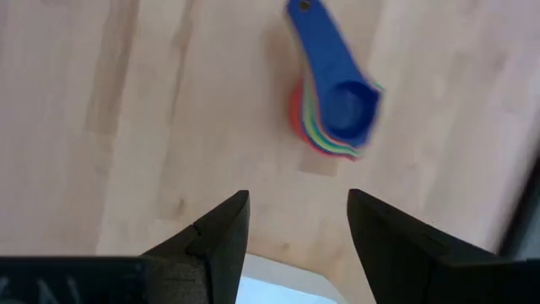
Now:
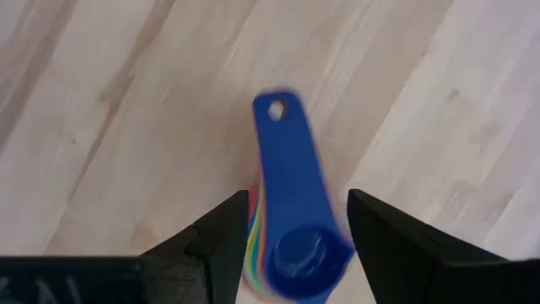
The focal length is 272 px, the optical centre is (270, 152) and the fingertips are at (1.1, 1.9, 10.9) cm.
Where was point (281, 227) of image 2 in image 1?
[325, 91]
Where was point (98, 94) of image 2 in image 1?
[171, 40]
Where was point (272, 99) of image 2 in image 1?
[300, 0]
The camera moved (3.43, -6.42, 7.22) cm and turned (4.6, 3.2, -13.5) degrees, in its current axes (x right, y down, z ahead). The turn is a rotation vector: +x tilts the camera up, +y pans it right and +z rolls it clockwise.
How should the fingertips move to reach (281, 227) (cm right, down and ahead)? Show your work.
Match in image 1: (325, 91)
Lens distortion: small
With the camera's turn undone = (325, 91) rotated by (-4.6, -3.2, 13.5) degrees = (319, 126)
Shift in y = 126 - 227 = -101 px
Pixels from centre = 126 - 152 = -26 px
Depth = (focal length * move down - pixels from centre * move ahead) / shift = (272 * (-6.42) - (-26) * 7.22) / (-101) = (-1746.24 - (-187.72)) / (-101) = -1558.52 / (-101) = 15.4 cm
Right of the camera = (x - centre x) * depth / focal length = (281 - 270) * 15.4 / 272 = 0.6 cm
Down from the camera = (y - centre y) * depth / focal length = (227 - 152) * 15.4 / 272 = 4.2 cm
From the fingertips = (right, down, depth) - fingertips = (0.6, 4.2, 15.4) - (1.1, 1.9, 10.9) = (-0.5, 2.3, 4.5) cm
Would the fingertips close on that exact spot? no
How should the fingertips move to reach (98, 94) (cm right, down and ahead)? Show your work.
Match in image 1: (171, 40)
Lens distortion: small
With the camera's turn undone = (171, 40) rotated by (-4.6, -3.2, 13.5) degrees = (183, 42)
Shift in x = 183 - 98 = 85 px
Pixels from centre = 183 - 270 = -87 px
Depth = (focal length * move right - pixels from centre * move ahead) / shift = (272 * 3.43 - (-87) * 7.22) / 85 = (932.96 - (-628.14)) / 85 = 1561.1 / 85 = 18.4 cm
Right of the camera: about -11.8 cm
Down from the camera: about -4.0 cm
From the fingertips = (right, down, depth) - fingertips = (-11.8, -4.0, 18.4) - (1.1, 1.9, 10.9) = (-12.9, -5.9, 7.5) cm
Would the fingertips close on that exact spot? no
